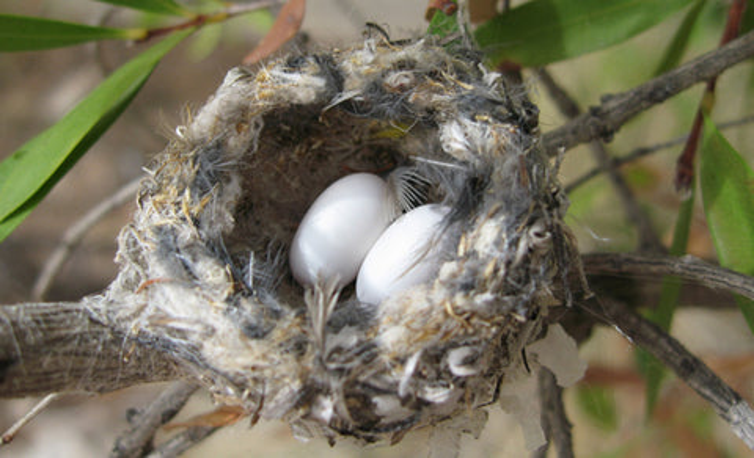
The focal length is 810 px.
From the image, estimate how long the white egg located at x=341, y=229 really is.
Answer:
1.3 cm
Looking at the picture, what's the actual width of the white egg located at x=341, y=229?
Answer:
0.7 cm
Based on this photo, what's the distance between the white egg located at x=341, y=229 and the twig located at x=610, y=170?
A. 2.5 cm B. 4.0 cm C. 6.6 cm
Answer:
B.
Where along the depth axis is the white egg located at x=341, y=229, counting from the camera?
A. 7.8 cm B. 4.9 cm
Answer:
A.
